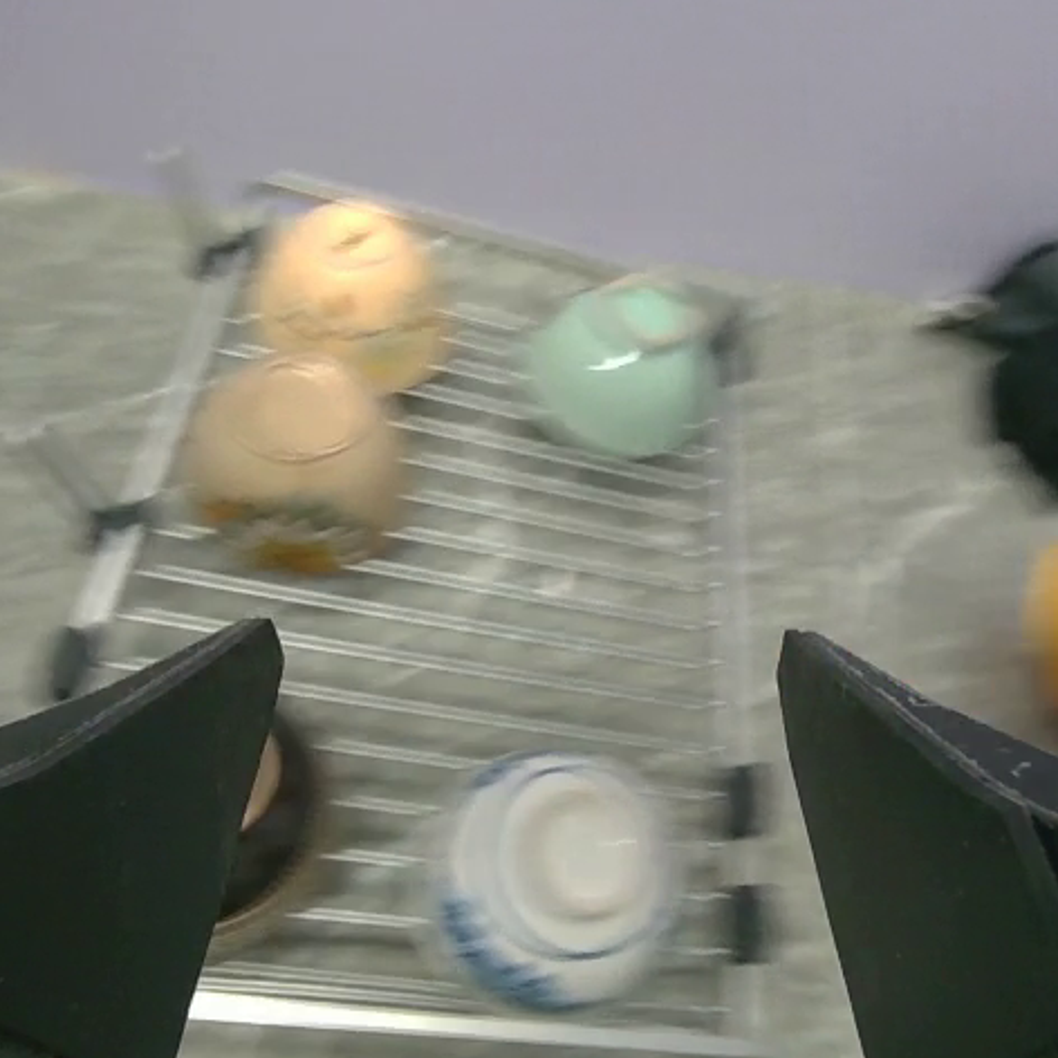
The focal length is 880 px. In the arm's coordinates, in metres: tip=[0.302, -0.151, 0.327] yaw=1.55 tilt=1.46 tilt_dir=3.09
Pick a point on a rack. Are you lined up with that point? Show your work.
Rack: at (552, 604)
Where the gripper would land if lowered vertically: (329, 928)
Error right in the image ≈ 0.098 m
Error up in the image ≈ 0.180 m
Image right, in the arm's axes = (cos(yaw), sin(yaw)) = (cos(1.55), sin(1.55)) = (0.021, 1.000)
Image up, in the arm's axes = (-sin(yaw), cos(yaw)) = (-1.000, 0.021)
Move = error right · image right + error up · image up = 0.098 · (0.021, 1.000) + 0.180 · (-1.000, 0.021) = (-0.178, 0.102) m
Target = tip + move = (0.302, -0.151) + (-0.178, 0.102) = (0.124, -0.049) m
Distance to move = √((-0.178)² + 0.102²) = 0.205 m
Lined up (within 0.02 m)? 0.205 ≥ 0.02, so no
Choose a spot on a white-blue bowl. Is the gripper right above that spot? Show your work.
White-blue bowl: at (552, 893)
Where the gripper would land if lowered vertically: (329, 928)
Error right in the image ≈ 0.072 m
Error up in the image ≈ 0.002 m
Image right, in the arm's axes = (cos(yaw), sin(yaw)) = (cos(1.55), sin(1.55)) = (0.021, 1.000)
Image up, in the arm's axes = (-sin(yaw), cos(yaw)) = (-1.000, 0.021)
Move = error right · image right + error up · image up = 0.072 · (0.021, 1.000) + 0.002 · (-1.000, 0.021) = (0.000, 0.072) m
Target = tip + move = (0.302, -0.151) + (0.000, 0.072) = (0.302, -0.079) m
Distance to move = √(0.000² + 0.072²) = 0.072 m
Lined up (within 0.02 m)? 0.072 ≥ 0.02, so no
